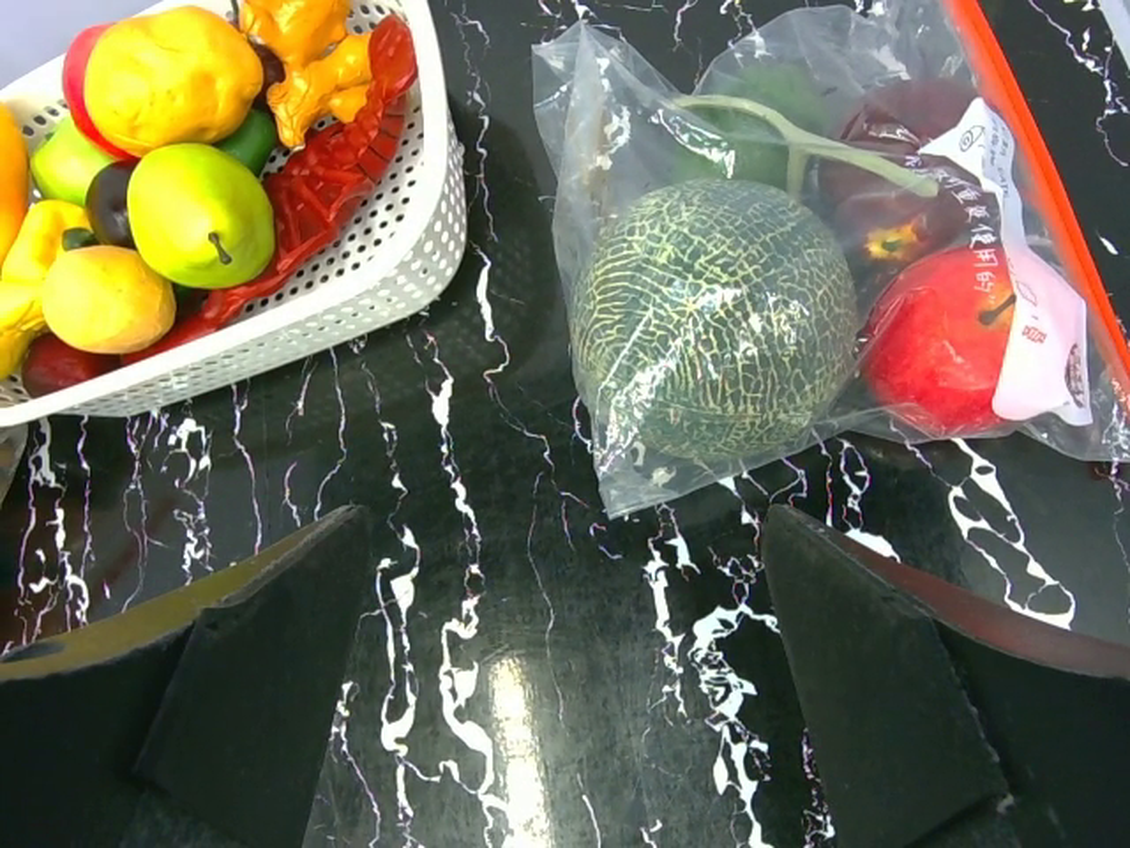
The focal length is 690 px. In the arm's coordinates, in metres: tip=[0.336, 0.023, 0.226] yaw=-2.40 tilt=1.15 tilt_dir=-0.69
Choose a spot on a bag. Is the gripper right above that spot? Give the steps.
Bag: pixel (809, 251)
Where the gripper would land: (698, 574)
Offset right in the image ~ 0.062 m
Offset up in the image ~ 0.110 m
Image right, in the arm's axes = (cos(yaw), sin(yaw)) = (cos(-2.40), sin(-2.40)) = (-0.737, -0.675)
Image up, in the arm's axes = (-sin(yaw), cos(yaw)) = (0.675, -0.737)
Move = offset right * image right + offset up * image up = 0.062 * (-0.737, -0.675) + 0.110 * (0.675, -0.737) = (0.029, -0.123) m
Target = tip + move = (0.336, 0.023) + (0.029, -0.123) = (0.365, -0.100) m
Distance to move = sqrt(0.029**2 + (-0.123)**2) = 0.126 m
Lined up (within 0.02 m)? 0.126 >= 0.02, so no
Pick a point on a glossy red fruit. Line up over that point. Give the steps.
Glossy red fruit: pixel (76, 52)
Where the gripper would land: (698, 574)
Offset right in the image ~ -0.323 m
Offset up in the image ~ 0.296 m
Image right, in the arm's axes = (cos(yaw), sin(yaw)) = (cos(-2.40), sin(-2.40)) = (-0.737, -0.675)
Image up, in the arm's axes = (-sin(yaw), cos(yaw)) = (0.675, -0.737)
Move = offset right * image right + offset up * image up = -0.323 * (-0.737, -0.675) + 0.296 * (0.675, -0.737) = (0.438, 0.000) m
Target = tip + move = (0.336, 0.023) + (0.438, 0.000) = (0.774, 0.023) m
Distance to move = sqrt(0.438**2 + 0.000**2) = 0.438 m
Lined up already (within 0.02 m)? 0.438 >= 0.02, so no
